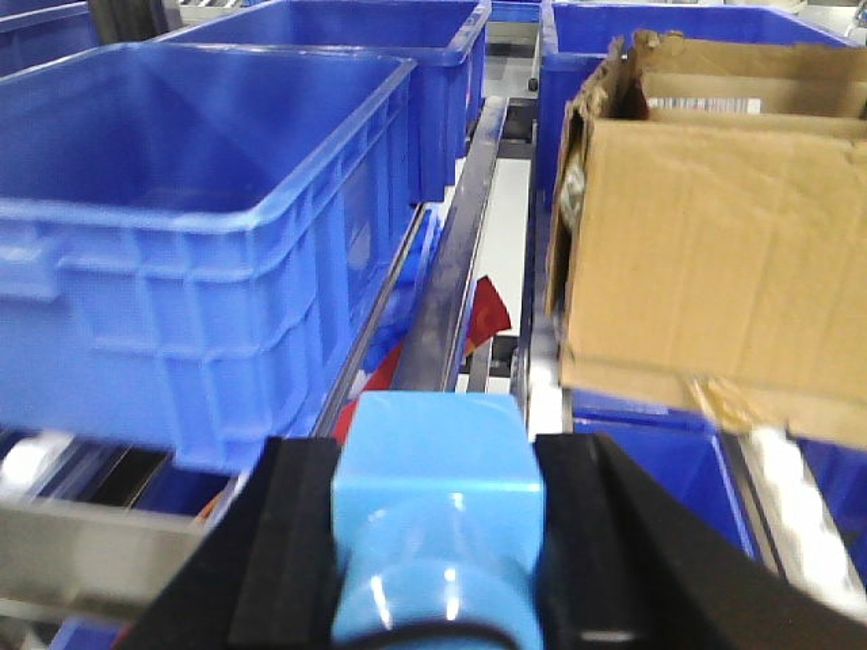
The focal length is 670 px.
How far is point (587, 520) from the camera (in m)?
0.09
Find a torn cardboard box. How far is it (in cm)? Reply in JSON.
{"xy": [703, 229], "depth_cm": 40.6}
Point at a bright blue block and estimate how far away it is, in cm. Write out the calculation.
Pixel: (438, 473)
Opposite edges: (330, 519), (542, 521)
Size in the image = √((542 - 330)² + (521 - 519)²) = 212 px
Real size ≈ 2.9 cm
Depth = focal length · real size / size in the image = 670 · 2.9 / 212 = 9.2 cm
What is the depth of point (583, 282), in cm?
44.1
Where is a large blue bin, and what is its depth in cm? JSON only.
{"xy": [203, 229], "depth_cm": 31.9}
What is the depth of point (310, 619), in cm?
7.6
